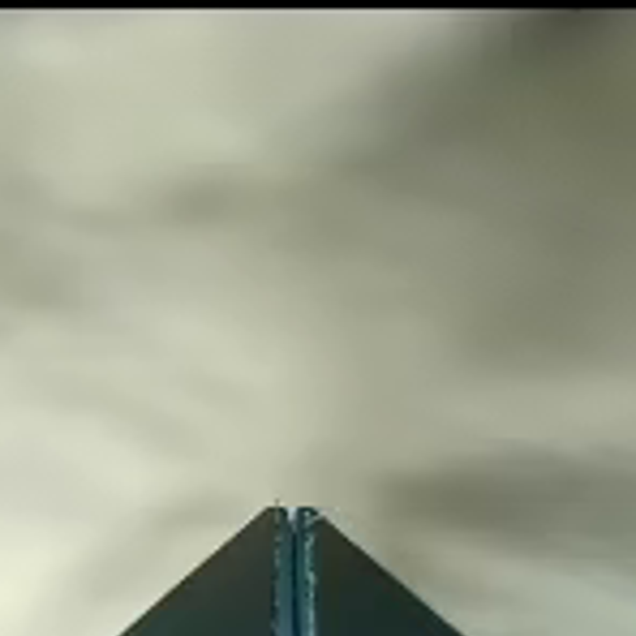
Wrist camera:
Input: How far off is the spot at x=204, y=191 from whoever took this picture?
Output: 24.1 centimeters
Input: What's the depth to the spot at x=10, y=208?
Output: 21.1 centimeters
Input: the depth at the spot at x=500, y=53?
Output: 24.4 centimeters
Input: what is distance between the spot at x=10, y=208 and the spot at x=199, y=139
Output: 4.7 centimeters
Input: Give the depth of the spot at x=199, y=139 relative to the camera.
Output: 23.6 centimeters
